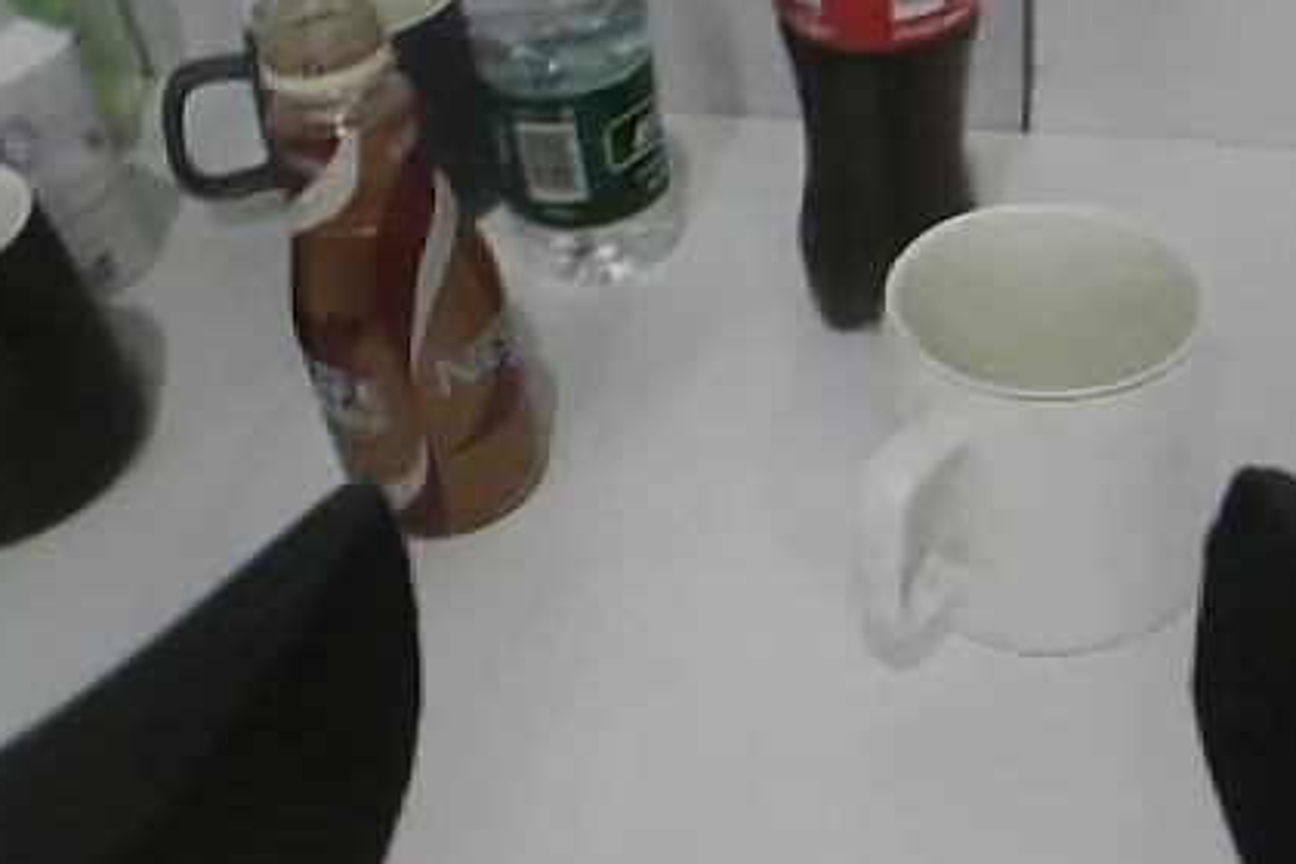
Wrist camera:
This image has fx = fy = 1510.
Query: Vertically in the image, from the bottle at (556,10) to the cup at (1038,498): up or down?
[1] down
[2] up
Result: 1
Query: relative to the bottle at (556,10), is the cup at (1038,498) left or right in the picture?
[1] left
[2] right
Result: 2
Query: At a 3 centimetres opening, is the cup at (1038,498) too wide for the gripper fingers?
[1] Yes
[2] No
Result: 1
